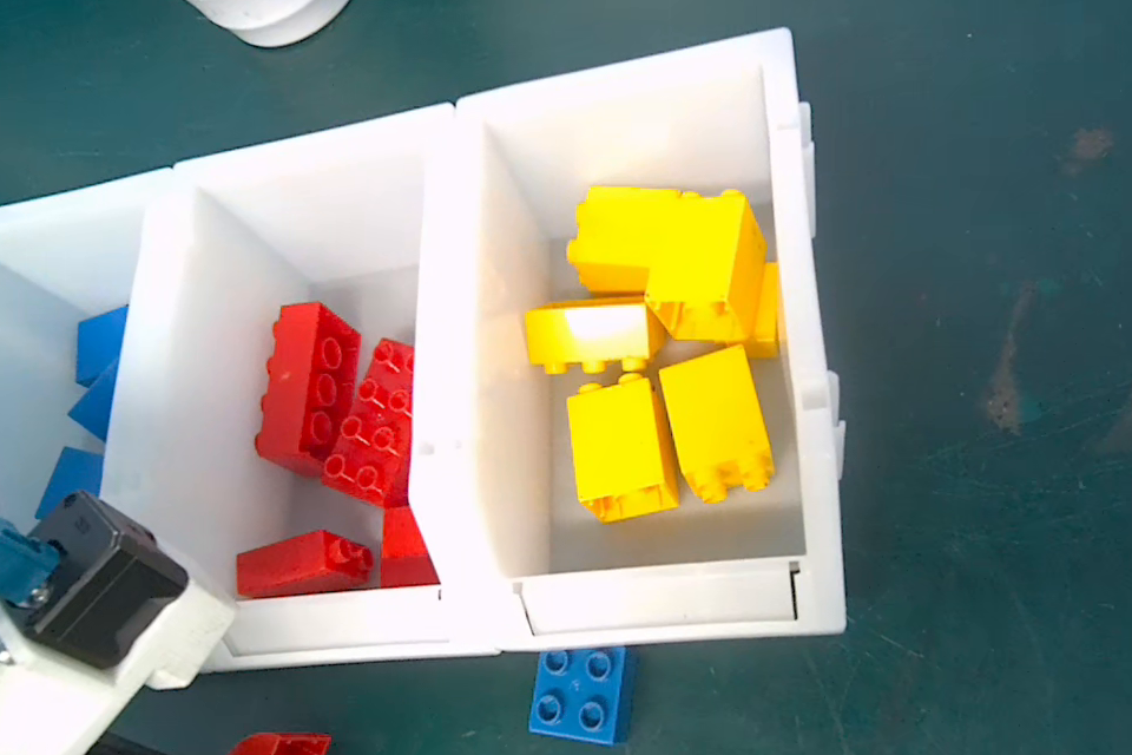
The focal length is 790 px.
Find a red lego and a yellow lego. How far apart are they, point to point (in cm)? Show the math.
Red lego: at (313, 359), depth ≈ 33.3 cm
Yellow lego: at (721, 438), depth ≈ 28.2 cm
Difference across the image ≈ 16.9 cm
Depth difference = 33.3 - 28.2 = 5.1 cm
Total distance = √(difference across the image² + depth difference²) = √(16.9² + 5.1²) = 17.7 cm
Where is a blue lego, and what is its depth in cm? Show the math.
Location: (579, 708)
Edge pixels: (536, 687), (628, 698)
Span in pixels = √((628 - 536)² + (698 - 687)²) = 93 px
Physical span ≈ 3.4 cm
Distance = focal length × physical span / span in pixels = 790 × 3.4 / 93 = 28.9 cm
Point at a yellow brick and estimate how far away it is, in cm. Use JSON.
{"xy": [603, 329], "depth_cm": 30.2}
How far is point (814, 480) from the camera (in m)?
0.23
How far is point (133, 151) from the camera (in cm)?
43.9
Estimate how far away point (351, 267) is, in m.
0.36
